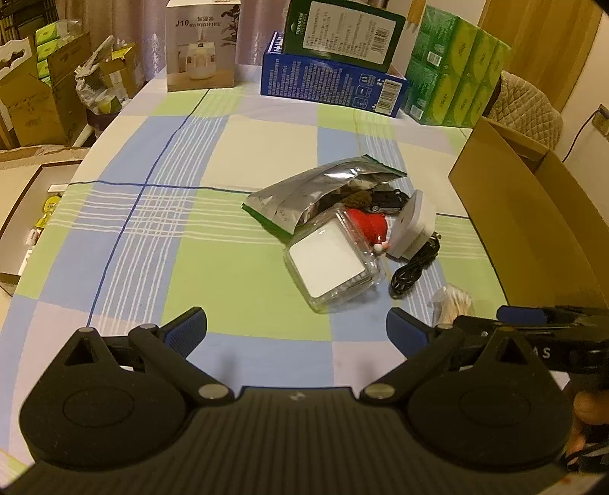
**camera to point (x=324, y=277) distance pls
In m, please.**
roughly 0.247 m

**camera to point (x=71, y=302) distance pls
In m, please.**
roughly 0.208 m

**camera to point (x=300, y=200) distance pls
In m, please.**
roughly 0.281 m

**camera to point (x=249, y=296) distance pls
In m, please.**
roughly 0.252 m

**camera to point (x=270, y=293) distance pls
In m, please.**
roughly 0.257 m

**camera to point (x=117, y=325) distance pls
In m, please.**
roughly 0.209 m

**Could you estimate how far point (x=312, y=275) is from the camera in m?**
roughly 0.252 m

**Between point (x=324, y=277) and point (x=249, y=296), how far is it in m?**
roughly 0.069 m

